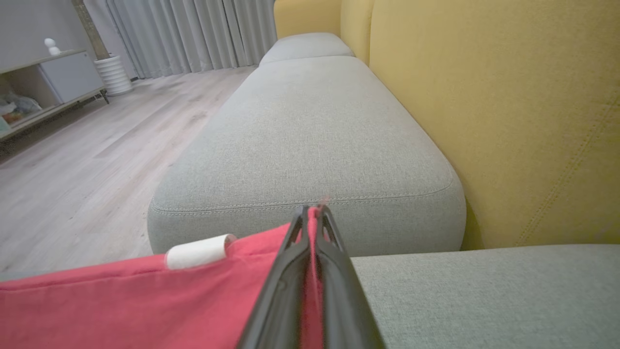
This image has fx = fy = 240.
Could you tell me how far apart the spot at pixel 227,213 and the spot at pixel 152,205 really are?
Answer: 0.143m
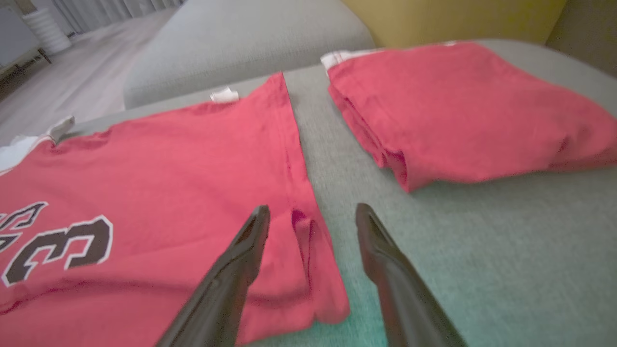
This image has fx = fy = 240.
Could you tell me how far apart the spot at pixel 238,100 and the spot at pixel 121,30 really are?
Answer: 3.212m
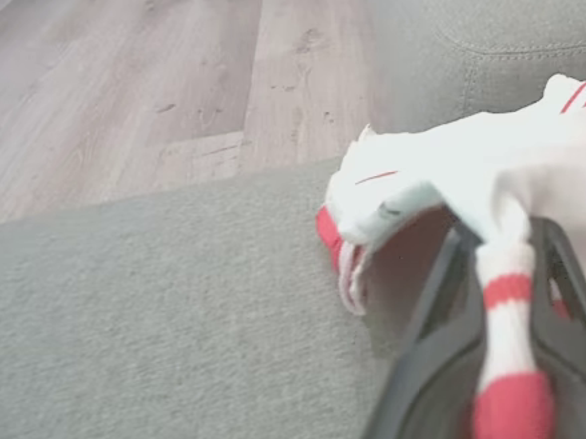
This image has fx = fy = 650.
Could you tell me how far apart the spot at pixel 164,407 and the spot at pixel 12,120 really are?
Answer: 1.296m
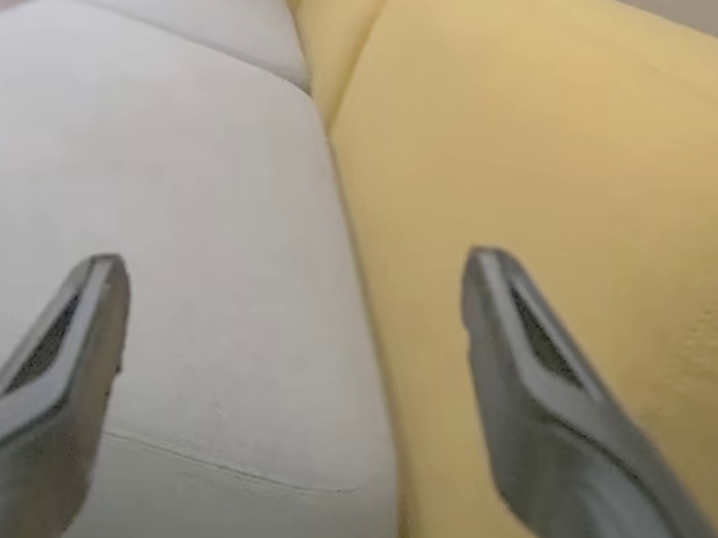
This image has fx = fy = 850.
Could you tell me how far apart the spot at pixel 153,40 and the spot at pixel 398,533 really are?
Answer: 0.921m
